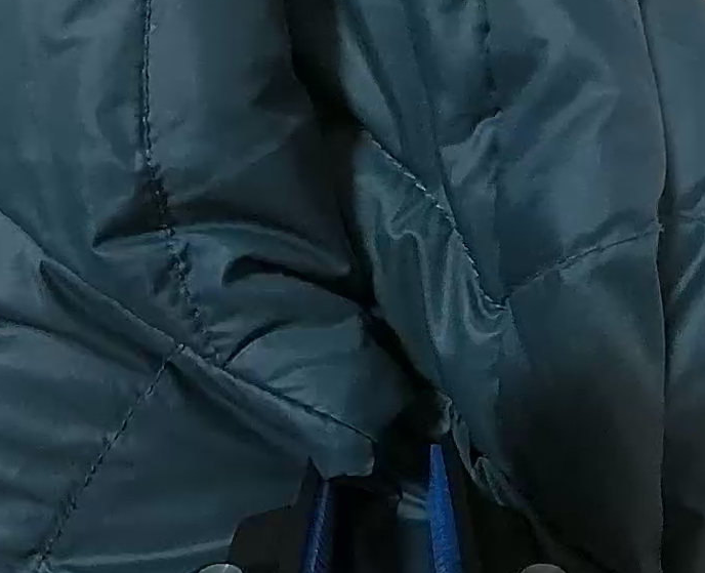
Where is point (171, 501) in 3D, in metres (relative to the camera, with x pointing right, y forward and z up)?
(-0.036, 0.115, -0.042)

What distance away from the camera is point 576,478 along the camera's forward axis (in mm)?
96

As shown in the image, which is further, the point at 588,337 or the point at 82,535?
the point at 82,535

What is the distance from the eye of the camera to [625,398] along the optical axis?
3.67 inches

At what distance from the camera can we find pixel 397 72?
111 mm

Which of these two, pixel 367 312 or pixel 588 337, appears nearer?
pixel 588 337

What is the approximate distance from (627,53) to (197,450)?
0.355ft

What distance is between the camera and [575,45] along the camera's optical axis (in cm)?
9.7

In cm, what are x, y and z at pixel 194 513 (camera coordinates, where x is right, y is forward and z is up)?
(-3.2, 11.5, -4.4)

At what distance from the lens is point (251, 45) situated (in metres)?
0.106

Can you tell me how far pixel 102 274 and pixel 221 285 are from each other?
24mm

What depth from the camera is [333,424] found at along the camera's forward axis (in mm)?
107

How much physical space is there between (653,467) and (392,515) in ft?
0.160

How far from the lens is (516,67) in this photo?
10.0 centimetres

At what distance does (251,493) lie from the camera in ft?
0.376

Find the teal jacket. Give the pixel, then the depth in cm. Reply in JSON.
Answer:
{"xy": [295, 151], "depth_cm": 11.1}

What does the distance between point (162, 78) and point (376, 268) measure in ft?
0.172
